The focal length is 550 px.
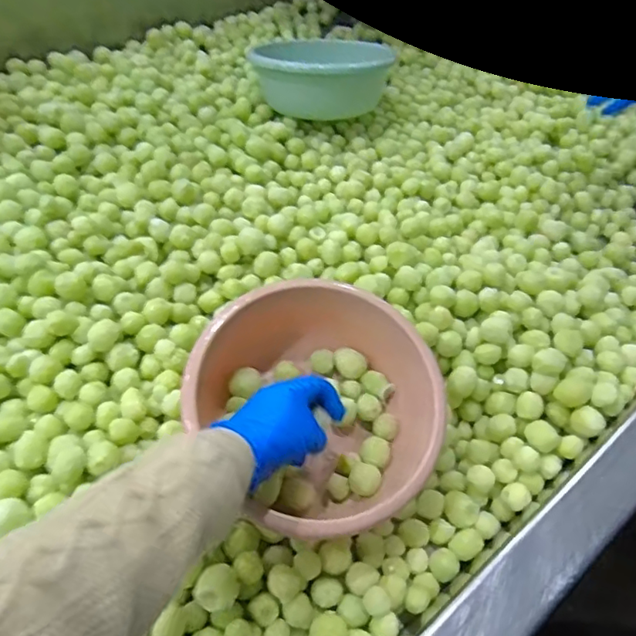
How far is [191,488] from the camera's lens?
0.350 metres

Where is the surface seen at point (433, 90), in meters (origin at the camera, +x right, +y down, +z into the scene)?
(0.213, -0.419, 1.018)

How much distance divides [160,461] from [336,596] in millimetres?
237

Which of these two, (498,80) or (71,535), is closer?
(71,535)

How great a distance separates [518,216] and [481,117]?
0.938 ft

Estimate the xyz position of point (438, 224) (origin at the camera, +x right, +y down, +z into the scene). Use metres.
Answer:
(0.167, -0.129, 0.762)

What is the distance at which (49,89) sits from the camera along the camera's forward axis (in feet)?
2.843

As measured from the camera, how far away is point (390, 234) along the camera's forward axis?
72.9 cm

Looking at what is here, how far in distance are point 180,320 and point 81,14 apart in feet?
2.229

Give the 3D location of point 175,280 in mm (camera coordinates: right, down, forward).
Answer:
(-170, -45, 657)

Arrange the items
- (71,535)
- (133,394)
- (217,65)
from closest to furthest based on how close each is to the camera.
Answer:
(71,535) < (133,394) < (217,65)

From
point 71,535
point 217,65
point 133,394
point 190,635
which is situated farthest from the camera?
point 217,65

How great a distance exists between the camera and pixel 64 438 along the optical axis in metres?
0.524

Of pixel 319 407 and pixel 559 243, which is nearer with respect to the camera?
pixel 319 407

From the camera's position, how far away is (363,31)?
3.628 ft

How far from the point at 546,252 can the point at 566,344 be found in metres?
0.167

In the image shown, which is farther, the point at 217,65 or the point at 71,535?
the point at 217,65

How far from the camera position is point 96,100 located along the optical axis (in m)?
0.855

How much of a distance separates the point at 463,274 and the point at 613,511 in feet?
1.027

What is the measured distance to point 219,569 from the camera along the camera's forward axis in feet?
1.550

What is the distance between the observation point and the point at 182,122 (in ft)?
2.770

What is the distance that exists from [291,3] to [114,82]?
461 mm

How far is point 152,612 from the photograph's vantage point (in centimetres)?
31.0
